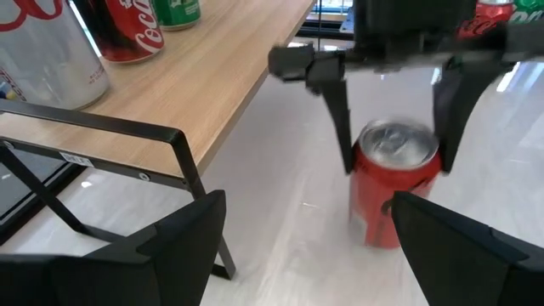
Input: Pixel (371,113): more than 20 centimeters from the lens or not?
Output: Yes.
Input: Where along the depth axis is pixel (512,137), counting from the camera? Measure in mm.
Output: It's roughly 374 millimeters from the lens.
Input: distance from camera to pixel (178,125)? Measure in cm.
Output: 20.2 centimeters.
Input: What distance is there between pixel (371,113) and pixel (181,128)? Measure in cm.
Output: About 32.2 centimeters apart.
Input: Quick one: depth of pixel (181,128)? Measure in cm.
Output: The depth is 19.9 centimeters.
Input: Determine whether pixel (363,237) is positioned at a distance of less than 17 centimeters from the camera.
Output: No.
